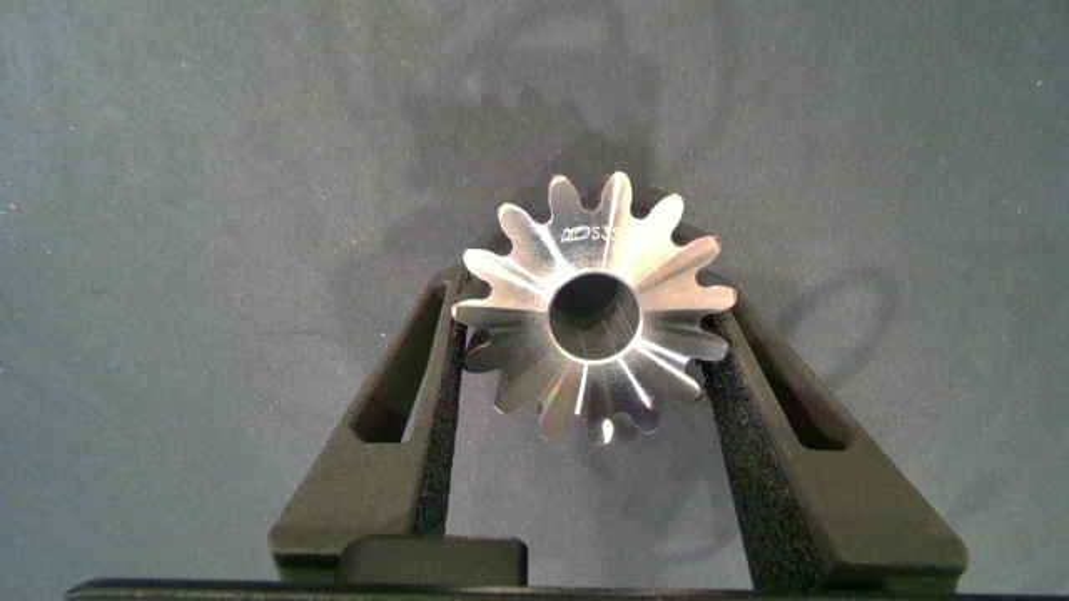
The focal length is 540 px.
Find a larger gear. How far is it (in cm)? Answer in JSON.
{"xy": [598, 336], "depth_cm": 11.2}
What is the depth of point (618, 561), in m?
0.18
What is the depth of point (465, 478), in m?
0.17
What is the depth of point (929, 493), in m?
0.18
